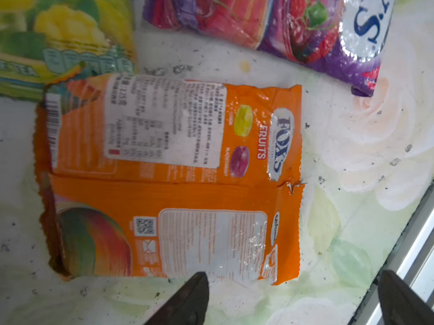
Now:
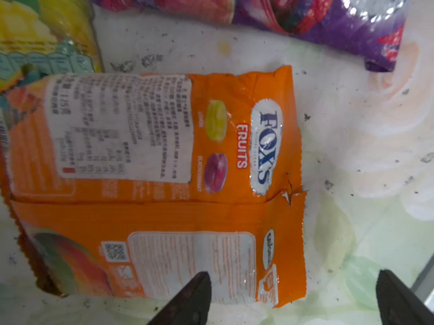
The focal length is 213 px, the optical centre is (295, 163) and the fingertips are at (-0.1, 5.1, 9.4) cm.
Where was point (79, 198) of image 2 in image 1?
[119, 176]
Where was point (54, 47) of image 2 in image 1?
[105, 50]
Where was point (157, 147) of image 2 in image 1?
[192, 138]
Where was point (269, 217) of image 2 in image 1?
[277, 201]
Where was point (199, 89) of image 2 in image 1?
[232, 95]
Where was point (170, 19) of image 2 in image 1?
[202, 39]
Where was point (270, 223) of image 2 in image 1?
[278, 206]
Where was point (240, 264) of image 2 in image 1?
[252, 240]
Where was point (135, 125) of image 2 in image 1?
[178, 118]
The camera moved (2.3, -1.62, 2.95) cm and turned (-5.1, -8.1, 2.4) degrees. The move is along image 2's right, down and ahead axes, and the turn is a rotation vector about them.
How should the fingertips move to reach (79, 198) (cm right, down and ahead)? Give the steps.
In image 1: (119, 176)
Lens distortion: small
With the camera's turn undone = (119, 176) rotated by (5.1, 8.1, -2.4) degrees = (165, 163)
Disparity in x = 165 − 79 = 86 px
Pixels from centre = 165 − 295 = -130 px
Depth = (focal length × move right − pixels from centre × move ahead) / disparity = (213 × 2.3 − (-130) × 2.95) / 86 = (489.9 − (-383.5)) / 86 = 873.4 / 86 = 10.2 cm
Right of the camera = (x − centre x) × depth / focal length = (79 − 295) × 10.2 / 213 = -10.3 cm
Down from the camera = (y − centre y) × depth / focal length = (198 − 163) × 10.2 / 213 = 1.7 cm
Offset = (right, down, depth) − fingertips = (-10.3, 1.7, 10.2) − (-0.1, 5.1, 9.4) = (-10.2, -3.4, 0.8) cm
Between the fingers? no
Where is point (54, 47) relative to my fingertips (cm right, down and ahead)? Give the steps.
In image 1: (105, 50)
Lens distortion: small
With the camera's turn undone = (105, 50) rotated by (5.1, 8.1, -2.4) degrees = (142, 46)
Disparity in x = 142 − 54 = 88 px
Pixels from centre = 142 − 295 = -153 px
Depth = (focal length × move right − pixels from centre × move ahead) / disparity = (213 × 2.3 − (-153) × 2.95) / 88 = (489.9 − (-451.35)) / 88 = 941.25 / 88 = 10.7 cm
Right of the camera ≈ -12.2 cm
Down from the camera ≈ -5.5 cm
Offset = (right, down, depth) − fingertips = (-12.2, -5.5, 10.7) − (-0.1, 5.1, 9.4) = (-12.1, -10.6, 1.3) cm
Between the fingers? no
